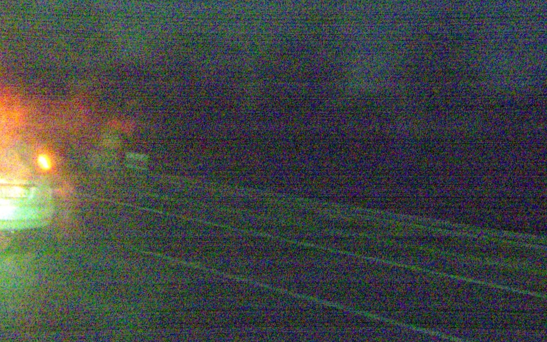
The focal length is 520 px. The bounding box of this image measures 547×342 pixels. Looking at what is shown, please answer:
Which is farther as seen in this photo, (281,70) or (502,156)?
(281,70)

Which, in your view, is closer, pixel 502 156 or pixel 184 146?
pixel 502 156

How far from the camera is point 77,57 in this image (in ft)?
110

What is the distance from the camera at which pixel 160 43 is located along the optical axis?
27737mm

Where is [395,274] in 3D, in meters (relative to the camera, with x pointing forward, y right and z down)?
(8.64, 2.08, 1.69)

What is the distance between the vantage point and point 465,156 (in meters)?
18.1

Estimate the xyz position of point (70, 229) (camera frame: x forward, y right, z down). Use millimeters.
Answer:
(6430, -2395, 668)

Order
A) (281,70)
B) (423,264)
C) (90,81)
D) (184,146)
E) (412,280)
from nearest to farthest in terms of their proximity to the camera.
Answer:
(412,280) → (423,264) → (281,70) → (184,146) → (90,81)

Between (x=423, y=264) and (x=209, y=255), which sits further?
(x=423, y=264)

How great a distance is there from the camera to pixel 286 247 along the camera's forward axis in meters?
10.0

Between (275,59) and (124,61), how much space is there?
13800 millimetres

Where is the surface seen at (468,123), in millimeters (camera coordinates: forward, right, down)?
(19589, 7603, -1762)

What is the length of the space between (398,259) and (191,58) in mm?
21079

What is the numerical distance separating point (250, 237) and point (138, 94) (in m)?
22.4

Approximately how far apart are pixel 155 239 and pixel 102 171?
12485 millimetres

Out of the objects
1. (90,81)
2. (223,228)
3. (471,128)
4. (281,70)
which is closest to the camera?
(223,228)

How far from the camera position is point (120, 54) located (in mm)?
33761

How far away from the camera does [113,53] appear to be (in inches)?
1325

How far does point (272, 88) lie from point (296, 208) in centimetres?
796

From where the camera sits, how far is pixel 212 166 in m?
26.8

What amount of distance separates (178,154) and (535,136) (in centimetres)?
1730

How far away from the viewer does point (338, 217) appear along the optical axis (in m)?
16.3

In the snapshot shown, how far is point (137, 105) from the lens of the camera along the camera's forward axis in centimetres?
3306
